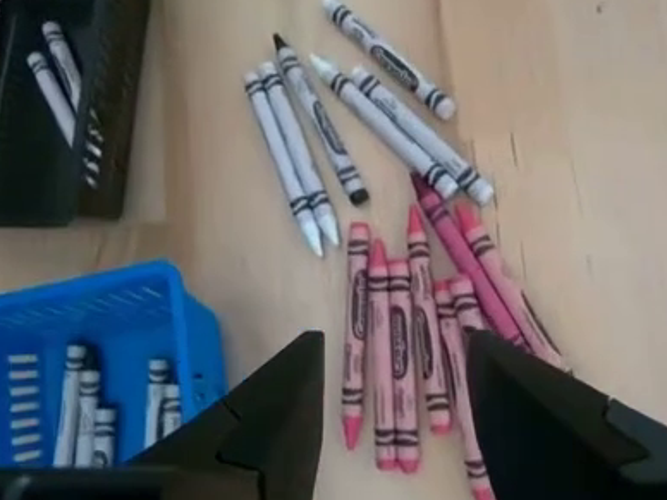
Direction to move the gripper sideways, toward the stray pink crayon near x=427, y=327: right.
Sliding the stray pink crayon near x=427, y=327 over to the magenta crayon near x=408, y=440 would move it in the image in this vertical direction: down.
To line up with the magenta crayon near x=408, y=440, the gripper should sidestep right.
